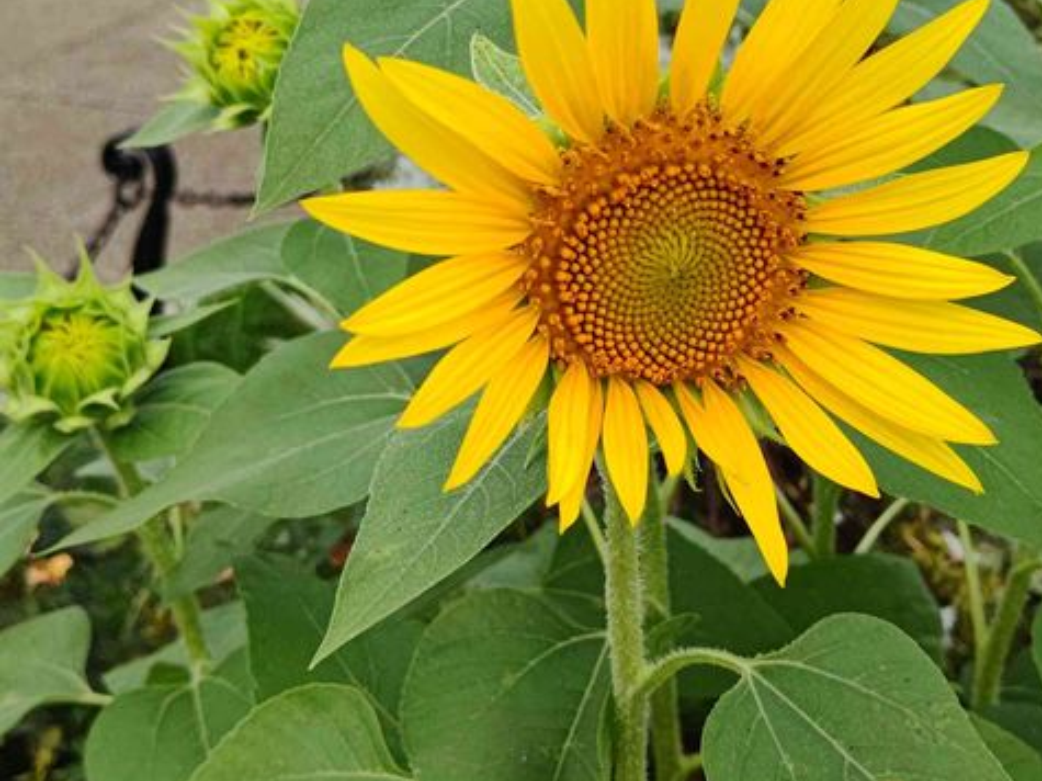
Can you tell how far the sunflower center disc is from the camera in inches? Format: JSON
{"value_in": 18.9}
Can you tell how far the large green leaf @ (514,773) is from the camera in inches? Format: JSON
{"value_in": 20.2}
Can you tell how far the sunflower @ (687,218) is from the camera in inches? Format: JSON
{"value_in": 18.8}
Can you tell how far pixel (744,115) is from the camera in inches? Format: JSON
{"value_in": 19.0}
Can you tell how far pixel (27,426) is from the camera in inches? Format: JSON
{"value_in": 25.4}
